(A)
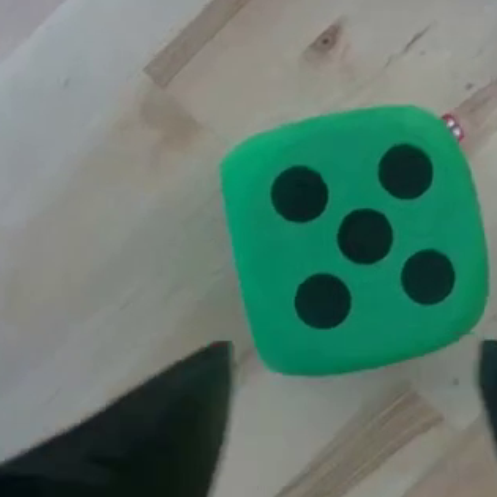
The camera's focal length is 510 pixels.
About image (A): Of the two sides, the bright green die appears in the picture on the right.
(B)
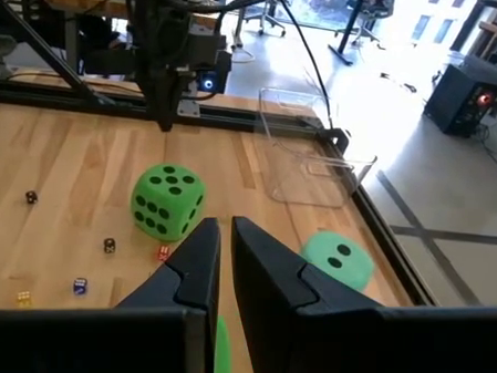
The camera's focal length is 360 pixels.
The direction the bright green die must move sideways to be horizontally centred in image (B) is right.
